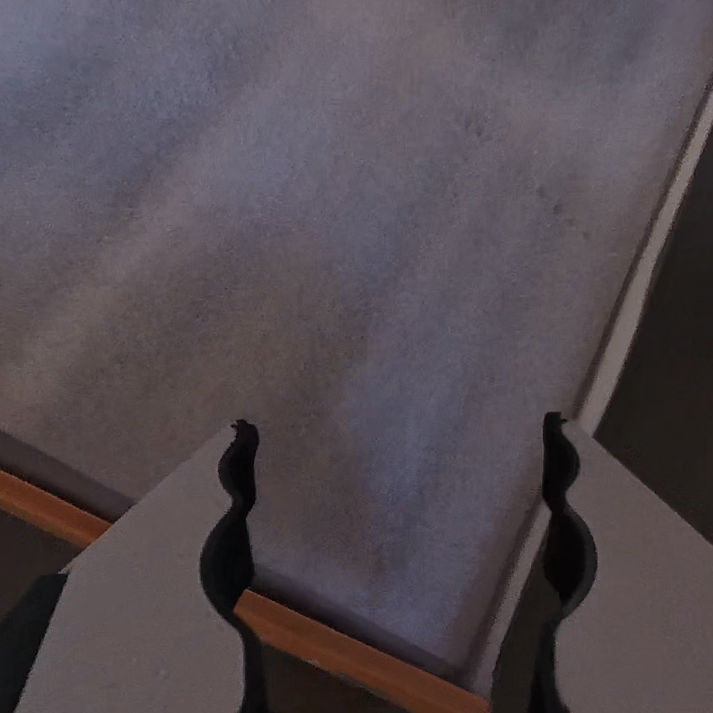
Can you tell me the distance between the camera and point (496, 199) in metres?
0.22

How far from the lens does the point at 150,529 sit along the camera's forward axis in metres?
0.10

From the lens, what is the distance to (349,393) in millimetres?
180

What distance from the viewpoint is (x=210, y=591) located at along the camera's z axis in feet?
0.28

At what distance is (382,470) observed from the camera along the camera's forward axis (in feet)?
0.56

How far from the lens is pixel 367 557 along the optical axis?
16.0cm

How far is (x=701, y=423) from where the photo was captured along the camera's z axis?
292 mm
